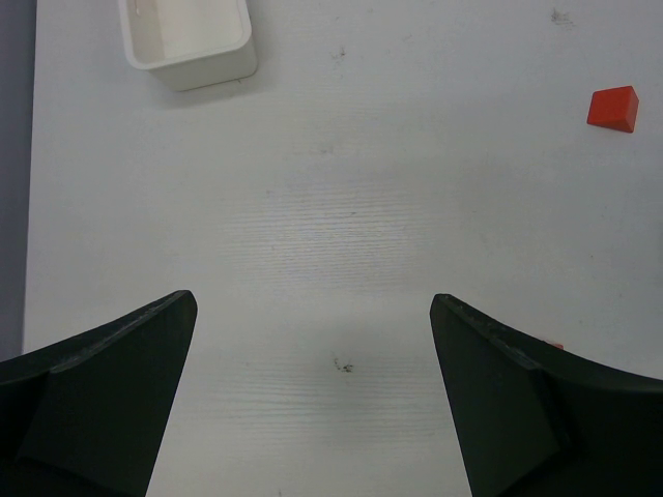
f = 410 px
Between the point at <256, 271> and the point at <195, 307>, the one that comes first in depth is the point at <195, 307>.
The distance from the camera to the point at <467, 308> comes out to 12 centimeters.
The point at <488, 195> sits 34 centimeters from the camera.
The camera sees the point at <238, 428> at a depth of 34 centimeters.
From where the picture was taken, the point at <537, 353> is about 9 centimeters away.
The point at <482, 364> is at a depth of 10 centimeters.
